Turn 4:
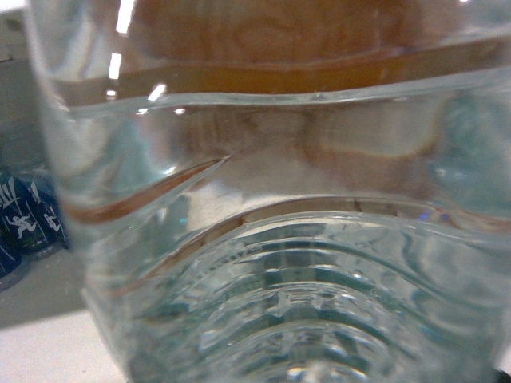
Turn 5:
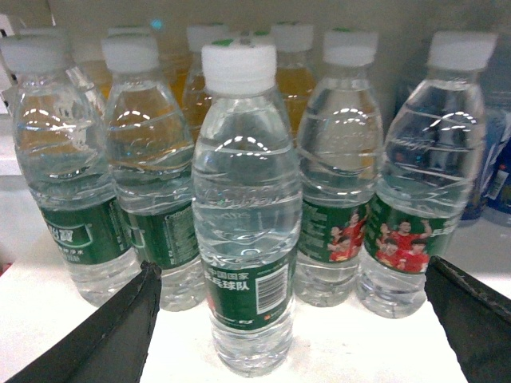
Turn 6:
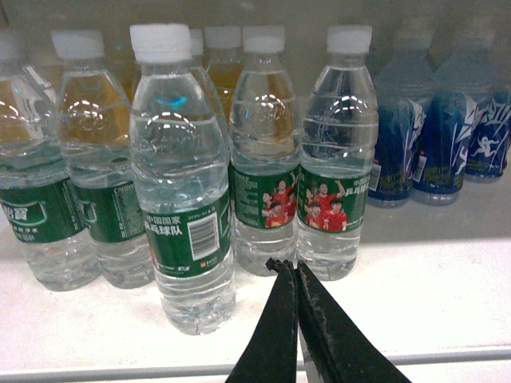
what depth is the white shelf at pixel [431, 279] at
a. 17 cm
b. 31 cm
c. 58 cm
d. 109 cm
b

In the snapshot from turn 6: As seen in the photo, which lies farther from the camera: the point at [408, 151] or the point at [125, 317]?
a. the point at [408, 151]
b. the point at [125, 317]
a

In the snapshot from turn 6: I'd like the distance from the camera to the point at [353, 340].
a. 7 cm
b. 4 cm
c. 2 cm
a

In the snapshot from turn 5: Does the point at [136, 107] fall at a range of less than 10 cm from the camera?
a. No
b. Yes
a

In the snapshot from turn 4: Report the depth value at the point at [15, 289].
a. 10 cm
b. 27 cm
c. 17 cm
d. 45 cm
d

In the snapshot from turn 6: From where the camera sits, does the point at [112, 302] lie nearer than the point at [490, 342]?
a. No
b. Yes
a

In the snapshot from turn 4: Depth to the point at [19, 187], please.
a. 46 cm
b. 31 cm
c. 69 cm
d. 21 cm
a

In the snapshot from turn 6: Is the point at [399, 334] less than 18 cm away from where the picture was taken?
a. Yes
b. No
b

